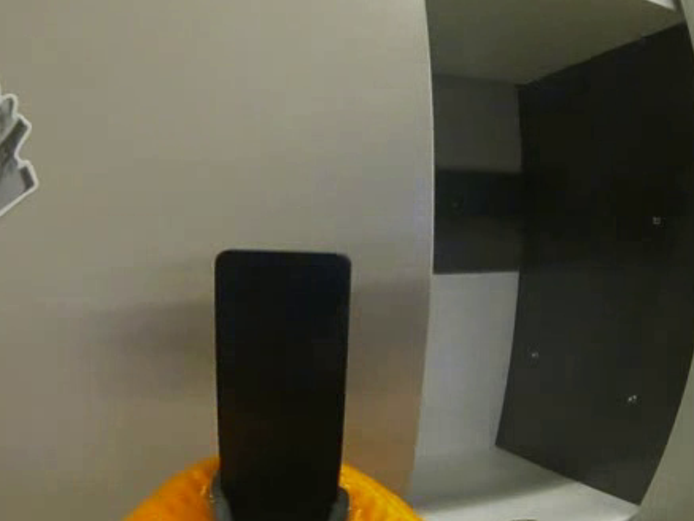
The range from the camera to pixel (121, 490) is 7.7 in.
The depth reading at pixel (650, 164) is 13.0 in.
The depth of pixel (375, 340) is 8.5 in.
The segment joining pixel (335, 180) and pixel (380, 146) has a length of 1.0 in.
